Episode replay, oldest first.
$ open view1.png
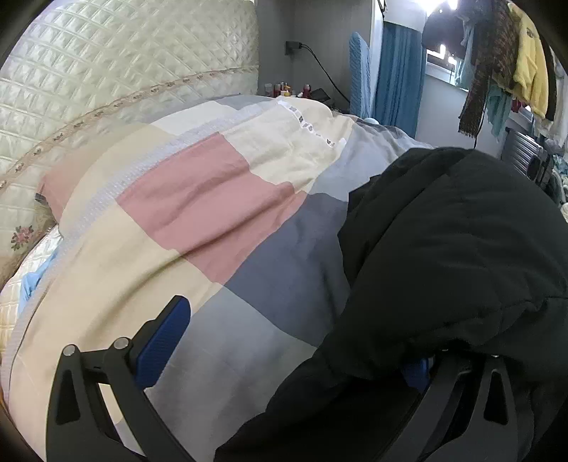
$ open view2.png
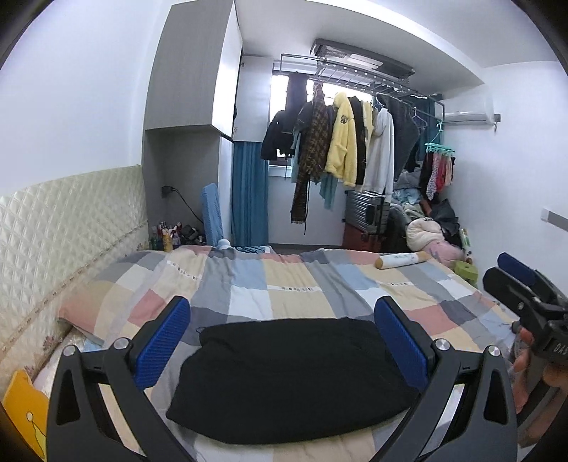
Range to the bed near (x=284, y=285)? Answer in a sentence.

The distance between the lens and the bed near (x=284, y=285) is 95.2 centimetres.

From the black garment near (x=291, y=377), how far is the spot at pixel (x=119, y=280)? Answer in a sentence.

A straight line from the black garment near (x=291, y=377) to the spot at pixel (x=119, y=280) would be 72.8 centimetres long.

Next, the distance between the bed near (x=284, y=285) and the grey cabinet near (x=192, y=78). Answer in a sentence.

Measured point to point, the bed near (x=284, y=285) and the grey cabinet near (x=192, y=78) are 127.4 centimetres apart.

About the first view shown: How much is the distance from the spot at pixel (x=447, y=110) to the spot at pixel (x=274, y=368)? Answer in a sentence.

In the real scene, the spot at pixel (x=447, y=110) and the spot at pixel (x=274, y=368) are separated by 216.9 centimetres, point to point.

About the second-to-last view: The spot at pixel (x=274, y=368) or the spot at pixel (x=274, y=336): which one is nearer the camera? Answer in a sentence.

The spot at pixel (x=274, y=368) and the spot at pixel (x=274, y=336) differ in depth, and the closer of them is the spot at pixel (x=274, y=368).

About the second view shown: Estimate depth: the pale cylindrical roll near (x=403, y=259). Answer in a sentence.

The distance between the lens and the pale cylindrical roll near (x=403, y=259) is 113.1 centimetres.

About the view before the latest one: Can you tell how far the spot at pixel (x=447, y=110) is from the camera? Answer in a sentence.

The photo places the spot at pixel (x=447, y=110) at a depth of 124.8 centimetres.

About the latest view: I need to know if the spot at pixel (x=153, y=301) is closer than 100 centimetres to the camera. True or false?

true

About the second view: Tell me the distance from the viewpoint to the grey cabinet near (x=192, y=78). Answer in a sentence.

The camera is separated from the grey cabinet near (x=192, y=78) by 98.1 centimetres.

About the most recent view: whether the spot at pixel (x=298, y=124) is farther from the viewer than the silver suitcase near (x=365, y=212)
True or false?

false

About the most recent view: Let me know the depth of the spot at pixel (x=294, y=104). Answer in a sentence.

The z-distance from the camera to the spot at pixel (x=294, y=104) is 144.6 centimetres.

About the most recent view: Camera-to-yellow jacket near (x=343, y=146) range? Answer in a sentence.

The yellow jacket near (x=343, y=146) is at a depth of 143.3 centimetres.

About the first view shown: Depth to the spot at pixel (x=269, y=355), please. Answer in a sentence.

The spot at pixel (x=269, y=355) appears at a camera distance of 14.0 centimetres.

